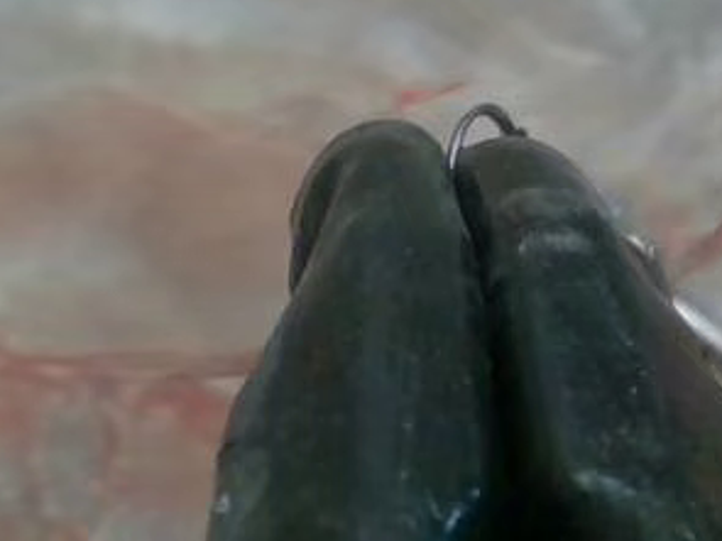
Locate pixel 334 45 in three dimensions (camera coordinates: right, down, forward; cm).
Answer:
(-0.6, -4.7, 20.1)

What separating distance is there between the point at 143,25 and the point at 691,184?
149 mm

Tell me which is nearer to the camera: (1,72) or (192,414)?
(1,72)

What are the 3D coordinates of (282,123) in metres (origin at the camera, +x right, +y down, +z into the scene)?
(-0.018, -0.032, 0.210)

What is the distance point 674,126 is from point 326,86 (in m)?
0.092

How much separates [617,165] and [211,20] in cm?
11.1

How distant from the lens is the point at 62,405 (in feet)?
0.809

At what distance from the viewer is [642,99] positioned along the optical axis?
0.232 meters

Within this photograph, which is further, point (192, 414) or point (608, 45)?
point (192, 414)

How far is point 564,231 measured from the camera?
6.9cm

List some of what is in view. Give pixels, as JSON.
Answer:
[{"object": "key ring", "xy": [480, 111]}]

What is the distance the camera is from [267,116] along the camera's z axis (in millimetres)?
208

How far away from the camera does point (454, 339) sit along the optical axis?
0.061m

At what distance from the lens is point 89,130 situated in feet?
0.652

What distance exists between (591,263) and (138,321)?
0.600 ft

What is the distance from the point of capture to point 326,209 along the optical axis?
0.261ft

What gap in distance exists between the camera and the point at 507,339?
6.3cm
